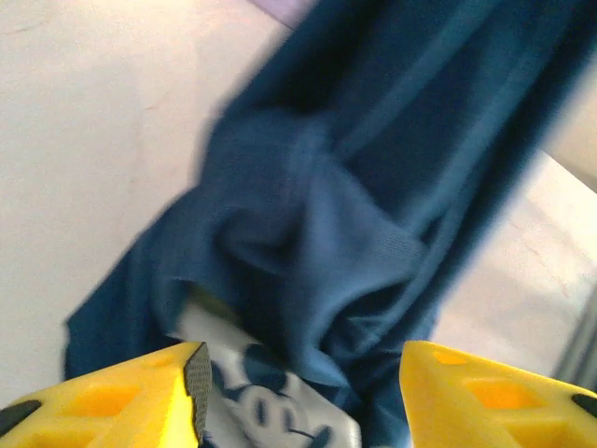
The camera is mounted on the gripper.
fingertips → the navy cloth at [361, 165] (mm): 64
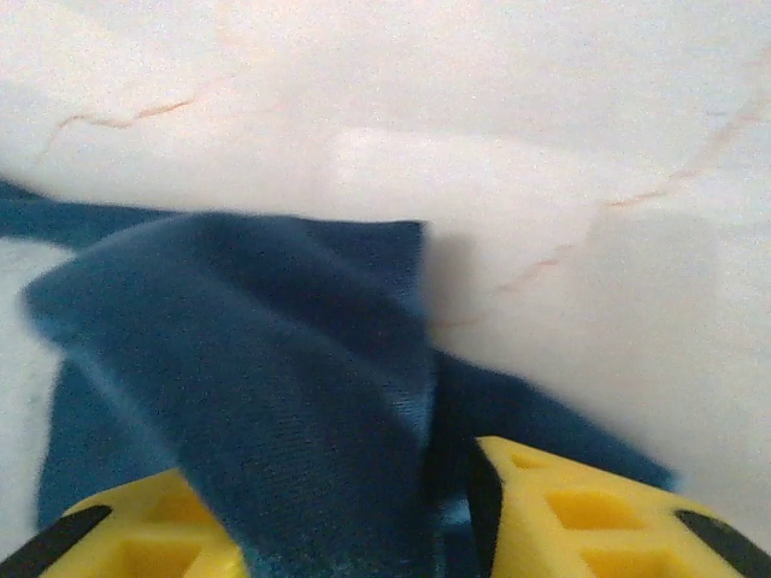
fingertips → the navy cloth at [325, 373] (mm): 25
